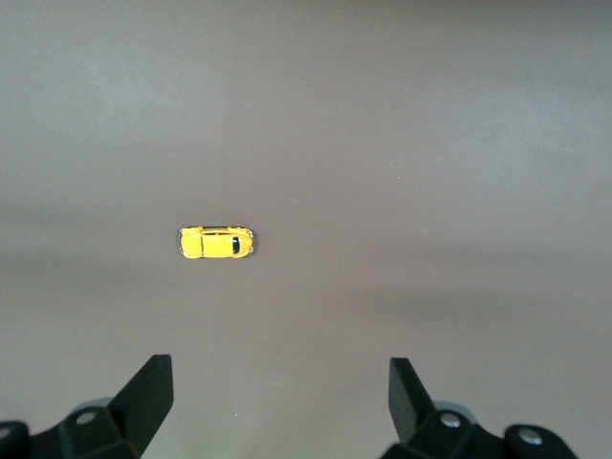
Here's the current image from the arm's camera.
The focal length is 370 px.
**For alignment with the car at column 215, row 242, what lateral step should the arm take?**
11.9 cm left

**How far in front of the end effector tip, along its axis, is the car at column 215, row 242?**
37.2 cm

